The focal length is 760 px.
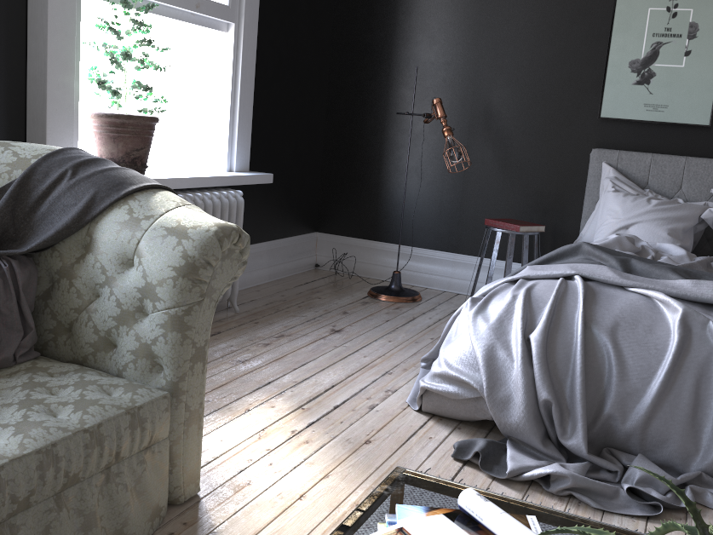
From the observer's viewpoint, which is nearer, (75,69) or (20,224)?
(20,224)

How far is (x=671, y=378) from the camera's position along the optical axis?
305cm

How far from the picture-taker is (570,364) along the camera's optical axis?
125 inches

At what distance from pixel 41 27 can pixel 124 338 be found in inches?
76.8

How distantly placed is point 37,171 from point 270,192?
11.2ft

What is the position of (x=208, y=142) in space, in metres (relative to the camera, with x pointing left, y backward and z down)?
(1.05, -5.36, -0.88)

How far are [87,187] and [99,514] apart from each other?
1.09 metres

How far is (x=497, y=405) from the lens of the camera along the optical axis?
125 inches

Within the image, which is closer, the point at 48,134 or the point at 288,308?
the point at 48,134

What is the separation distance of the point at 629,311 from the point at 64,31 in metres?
2.99

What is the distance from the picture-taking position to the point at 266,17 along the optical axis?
18.3ft

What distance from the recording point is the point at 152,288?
2455 millimetres

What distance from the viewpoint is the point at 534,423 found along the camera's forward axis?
10.1ft

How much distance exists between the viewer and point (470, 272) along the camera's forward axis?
6.26 m

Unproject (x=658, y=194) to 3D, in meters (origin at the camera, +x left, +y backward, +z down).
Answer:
(-2.14, -5.31, -0.52)

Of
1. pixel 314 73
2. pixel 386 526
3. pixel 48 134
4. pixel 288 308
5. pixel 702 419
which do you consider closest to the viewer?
pixel 386 526

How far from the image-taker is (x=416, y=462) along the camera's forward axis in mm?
3038

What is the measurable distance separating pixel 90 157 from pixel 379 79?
13.2ft

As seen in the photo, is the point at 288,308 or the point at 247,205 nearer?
the point at 288,308

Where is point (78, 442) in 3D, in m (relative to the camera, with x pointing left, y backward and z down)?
(0.76, -2.08, 0.48)

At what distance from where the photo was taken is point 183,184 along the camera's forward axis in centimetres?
451

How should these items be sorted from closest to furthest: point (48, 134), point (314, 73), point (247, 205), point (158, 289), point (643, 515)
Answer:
point (158, 289)
point (643, 515)
point (48, 134)
point (247, 205)
point (314, 73)

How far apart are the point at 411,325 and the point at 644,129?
7.59 feet
